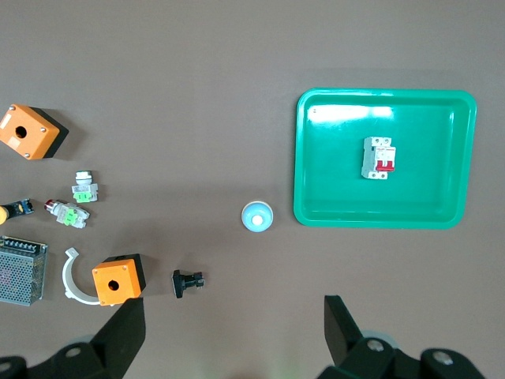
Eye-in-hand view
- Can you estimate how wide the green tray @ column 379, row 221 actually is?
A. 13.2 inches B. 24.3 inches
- A.
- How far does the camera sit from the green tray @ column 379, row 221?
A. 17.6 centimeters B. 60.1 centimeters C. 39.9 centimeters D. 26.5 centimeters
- B.
